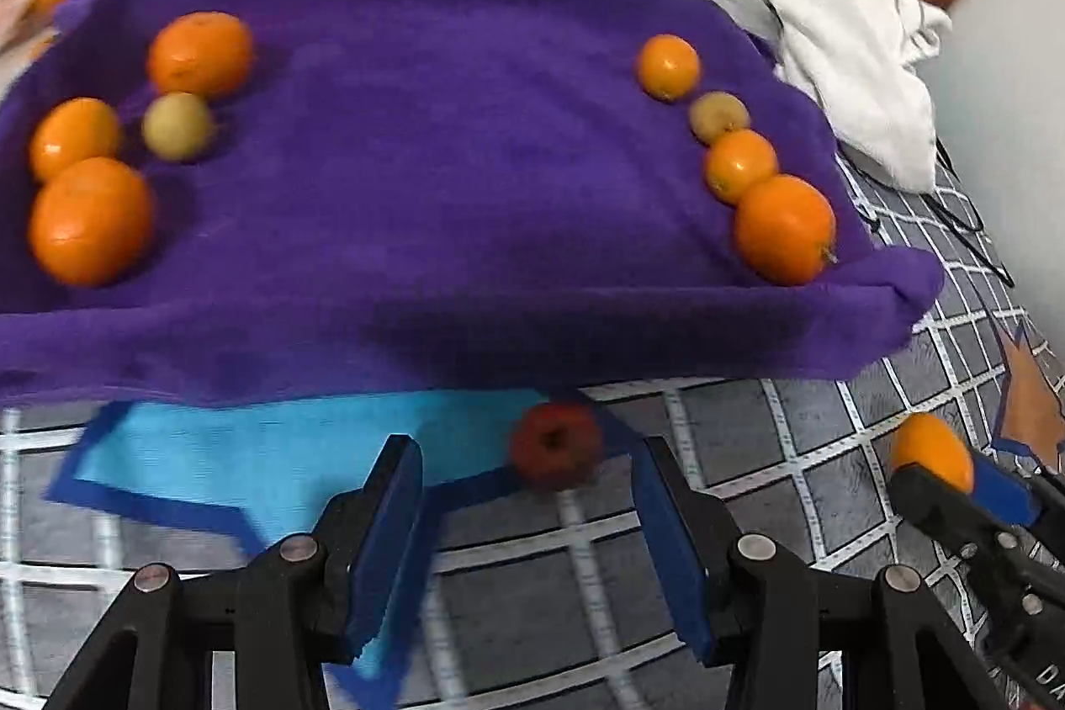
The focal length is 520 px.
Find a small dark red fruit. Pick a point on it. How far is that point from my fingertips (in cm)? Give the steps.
Where the fingertips would meet: at (525, 450), depth ≈ 13.1 cm
Small dark red fruit: at (556, 447), depth ≈ 12.5 cm
Forward = object depth - fingertip depth = 12.5 - 13.1 = -0.6 cm
Right of the fingertips ≈ 0.8 cm
Down from the fingertips ≈ -0.2 cm
Straight-line distance = sqrt(forward^2 + right^2 + down^2) = sqrt((-0.6)^2 + 0.8^2 + (-0.2)^2) = 1.0 cm
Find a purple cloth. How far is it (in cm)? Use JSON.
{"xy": [443, 189], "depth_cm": 16.8}
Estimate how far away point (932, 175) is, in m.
0.250
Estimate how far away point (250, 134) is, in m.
0.157
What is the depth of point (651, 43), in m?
0.215
